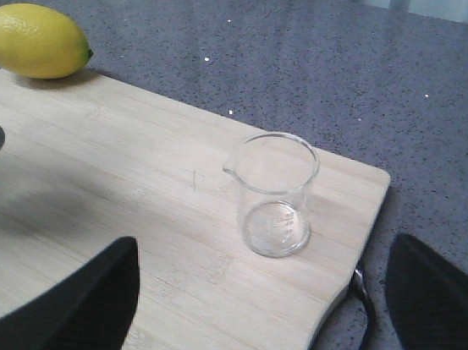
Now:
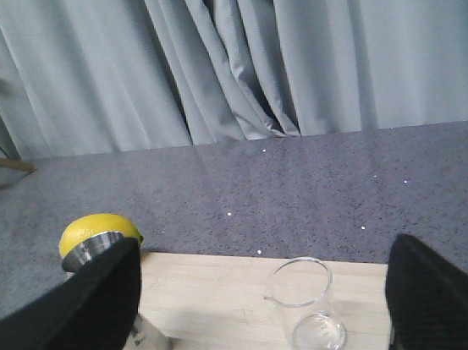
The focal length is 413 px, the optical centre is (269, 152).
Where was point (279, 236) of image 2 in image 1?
[259, 101]
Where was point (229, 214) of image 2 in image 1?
[207, 59]
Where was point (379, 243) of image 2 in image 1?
[374, 142]
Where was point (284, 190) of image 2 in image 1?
[279, 51]
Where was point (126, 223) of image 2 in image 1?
[74, 29]
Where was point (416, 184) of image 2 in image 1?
[436, 88]
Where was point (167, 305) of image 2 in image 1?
[104, 141]
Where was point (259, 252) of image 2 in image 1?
[230, 112]
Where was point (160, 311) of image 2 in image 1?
[92, 145]
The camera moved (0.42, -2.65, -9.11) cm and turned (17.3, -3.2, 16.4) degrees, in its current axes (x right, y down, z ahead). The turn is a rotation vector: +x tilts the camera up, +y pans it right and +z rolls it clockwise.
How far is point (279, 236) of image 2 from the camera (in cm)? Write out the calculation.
Match in image 1: (259, 101)
Lens distortion: small
With the camera's turn undone = (259, 101) rotated by (-17.3, 3.2, -16.4) degrees = (286, 227)
Disparity in y = 227 - 236 = -9 px, too small to triangulate
Estimated depth: about 49.0 cm
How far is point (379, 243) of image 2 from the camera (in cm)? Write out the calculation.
Match in image 1: (374, 142)
Lens distortion: small
With the camera's turn undone = (374, 142) rotated by (-17.3, 3.2, -16.4) degrees = (413, 234)
Disparity in x = 413 - 379 = 34 px
Pixels from centre = 413 - 269 = 144 px
Depth = (focal length * move right - pixels from centre * move ahead) / disparity = (413 * 0.42 - 144 * (-9.11)) / 34 = (173.46 - (-1311.84)) / 34 = 1485.3 / 34 = 43.7 cm
